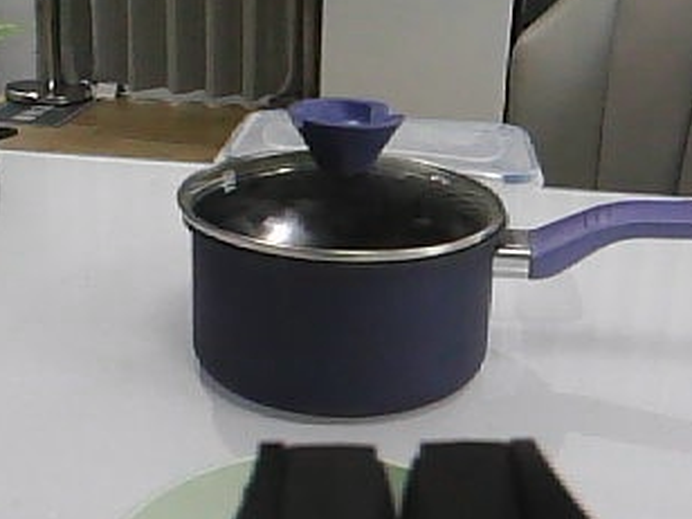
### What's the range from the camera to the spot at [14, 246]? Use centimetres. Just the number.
75.3

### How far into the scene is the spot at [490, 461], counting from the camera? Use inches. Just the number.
4.4

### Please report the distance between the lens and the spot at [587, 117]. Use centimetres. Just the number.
161.4

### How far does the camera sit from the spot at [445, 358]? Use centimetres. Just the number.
54.3

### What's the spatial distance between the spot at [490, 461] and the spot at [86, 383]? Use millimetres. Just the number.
488

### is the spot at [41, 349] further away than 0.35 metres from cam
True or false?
True

